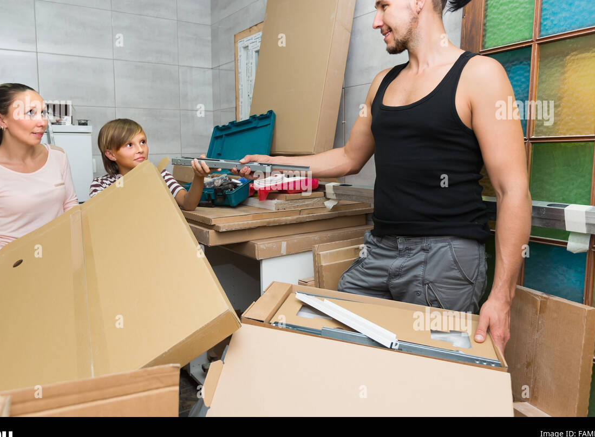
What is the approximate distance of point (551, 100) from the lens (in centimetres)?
138

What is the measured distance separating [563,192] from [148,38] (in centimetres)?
321

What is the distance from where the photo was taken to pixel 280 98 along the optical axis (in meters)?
2.41

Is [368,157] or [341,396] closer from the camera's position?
[341,396]

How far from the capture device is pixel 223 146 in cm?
258

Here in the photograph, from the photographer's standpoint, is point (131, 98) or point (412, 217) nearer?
point (412, 217)

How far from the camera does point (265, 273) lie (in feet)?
5.83

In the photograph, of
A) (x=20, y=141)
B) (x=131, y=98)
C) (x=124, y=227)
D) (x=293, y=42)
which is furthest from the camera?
(x=131, y=98)

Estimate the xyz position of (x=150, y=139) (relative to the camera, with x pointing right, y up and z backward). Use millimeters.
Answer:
(-1216, 650, -3511)

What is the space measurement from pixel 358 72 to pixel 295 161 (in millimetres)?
852

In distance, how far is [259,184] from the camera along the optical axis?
178 centimetres

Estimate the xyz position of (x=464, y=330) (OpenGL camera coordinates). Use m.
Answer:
(0.35, -0.24, -0.94)

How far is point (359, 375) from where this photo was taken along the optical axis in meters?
0.75

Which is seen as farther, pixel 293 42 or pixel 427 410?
pixel 293 42

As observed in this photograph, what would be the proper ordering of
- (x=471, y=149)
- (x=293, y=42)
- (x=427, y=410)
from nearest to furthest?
(x=427, y=410)
(x=471, y=149)
(x=293, y=42)

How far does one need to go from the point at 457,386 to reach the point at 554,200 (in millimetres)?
948

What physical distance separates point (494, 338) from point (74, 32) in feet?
11.2

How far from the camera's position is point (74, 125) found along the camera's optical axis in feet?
9.13

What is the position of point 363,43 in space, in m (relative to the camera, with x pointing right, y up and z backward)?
(0.34, 0.90, -2.22)

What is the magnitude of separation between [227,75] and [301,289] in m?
2.83

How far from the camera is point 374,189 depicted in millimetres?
1414

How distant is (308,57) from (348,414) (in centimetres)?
192

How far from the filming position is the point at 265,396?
763 mm
